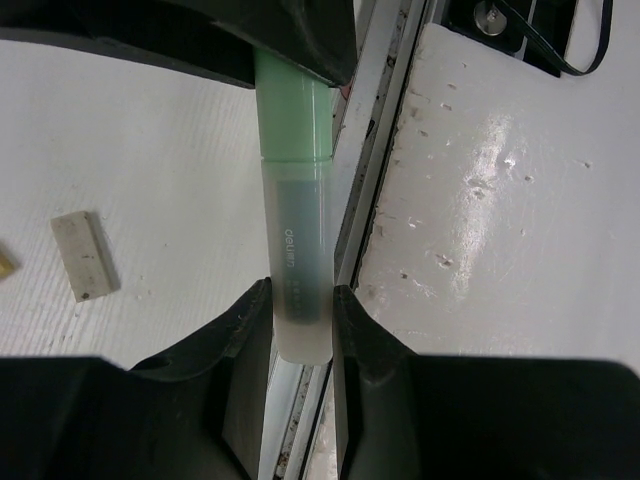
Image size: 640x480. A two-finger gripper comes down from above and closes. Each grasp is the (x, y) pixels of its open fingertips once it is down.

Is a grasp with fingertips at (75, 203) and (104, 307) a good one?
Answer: Yes

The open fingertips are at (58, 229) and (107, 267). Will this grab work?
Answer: No

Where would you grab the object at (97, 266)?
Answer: [[49, 267], [120, 246]]

